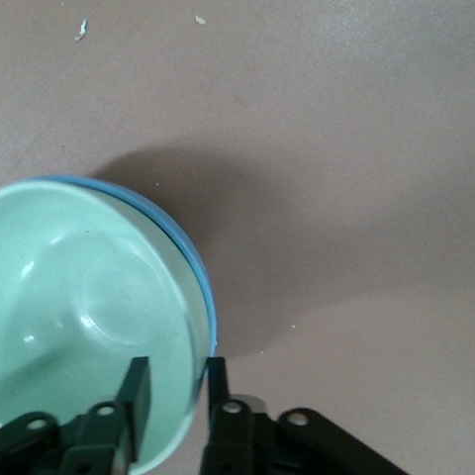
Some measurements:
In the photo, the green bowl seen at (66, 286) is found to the left of the gripper.
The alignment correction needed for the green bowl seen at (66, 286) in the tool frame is 6.4 centimetres to the left and 2.7 centimetres up.
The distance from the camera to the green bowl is 21.3 centimetres.
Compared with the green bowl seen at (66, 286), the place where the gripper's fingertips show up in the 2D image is lower.
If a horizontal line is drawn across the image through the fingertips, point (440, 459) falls below it.
